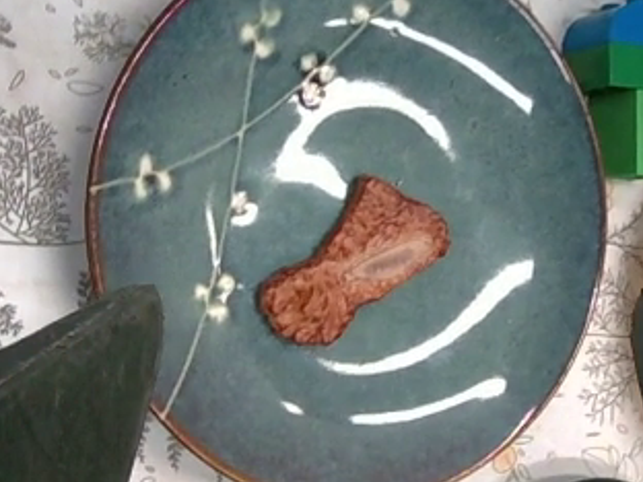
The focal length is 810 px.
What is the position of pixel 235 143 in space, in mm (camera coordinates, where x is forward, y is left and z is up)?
(291, 30, 35)

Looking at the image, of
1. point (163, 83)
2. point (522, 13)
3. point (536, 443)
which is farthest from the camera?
point (536, 443)

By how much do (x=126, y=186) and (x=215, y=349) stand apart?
0.064 m

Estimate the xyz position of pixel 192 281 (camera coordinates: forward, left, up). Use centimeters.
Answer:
(28.3, 4.3, -1.4)

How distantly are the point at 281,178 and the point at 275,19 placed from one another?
57 millimetres

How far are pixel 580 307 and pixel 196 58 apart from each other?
7.34 inches

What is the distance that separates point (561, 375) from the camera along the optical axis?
1.083 ft

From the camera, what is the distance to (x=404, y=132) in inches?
12.60

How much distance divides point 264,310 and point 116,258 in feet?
0.187

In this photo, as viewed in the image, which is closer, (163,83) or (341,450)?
(163,83)

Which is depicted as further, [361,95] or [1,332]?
[361,95]

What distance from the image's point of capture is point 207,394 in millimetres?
279

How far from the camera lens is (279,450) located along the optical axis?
0.947ft

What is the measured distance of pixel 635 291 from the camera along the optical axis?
384 millimetres

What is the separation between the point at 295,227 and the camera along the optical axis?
302 millimetres

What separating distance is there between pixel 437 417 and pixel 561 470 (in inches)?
3.49

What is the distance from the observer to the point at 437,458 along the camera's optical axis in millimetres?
313

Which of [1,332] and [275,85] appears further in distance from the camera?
[275,85]

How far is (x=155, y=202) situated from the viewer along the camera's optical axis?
0.273 meters

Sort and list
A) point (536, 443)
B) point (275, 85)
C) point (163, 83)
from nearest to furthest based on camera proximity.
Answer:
1. point (163, 83)
2. point (275, 85)
3. point (536, 443)

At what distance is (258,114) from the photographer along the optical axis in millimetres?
294

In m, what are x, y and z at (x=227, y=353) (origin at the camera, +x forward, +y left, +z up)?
(0.287, 0.032, -0.039)

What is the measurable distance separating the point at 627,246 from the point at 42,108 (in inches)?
10.53
